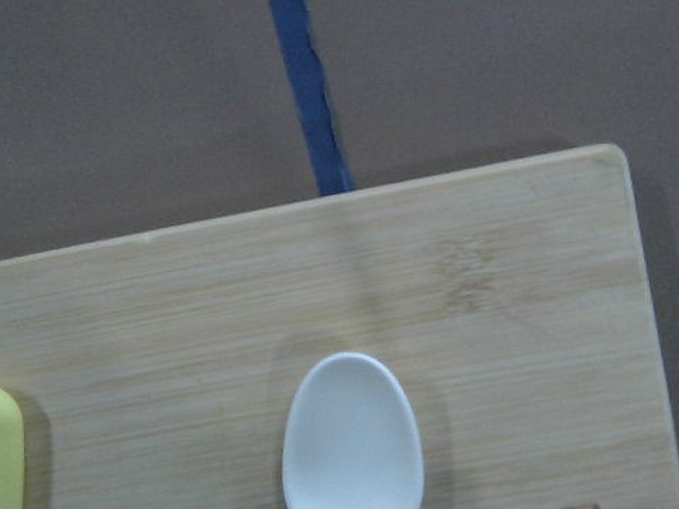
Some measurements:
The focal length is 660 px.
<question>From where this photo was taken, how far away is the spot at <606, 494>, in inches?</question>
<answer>It's about 6.6in away.</answer>
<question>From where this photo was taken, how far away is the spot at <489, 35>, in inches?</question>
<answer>It's about 7.2in away.</answer>
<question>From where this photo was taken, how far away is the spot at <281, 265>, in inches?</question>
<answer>It's about 6.6in away.</answer>
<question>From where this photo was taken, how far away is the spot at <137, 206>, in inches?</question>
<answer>It's about 7.3in away.</answer>
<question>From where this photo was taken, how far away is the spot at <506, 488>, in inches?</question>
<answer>It's about 6.6in away.</answer>
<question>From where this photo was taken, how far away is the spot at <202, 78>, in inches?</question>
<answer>It's about 7.3in away.</answer>
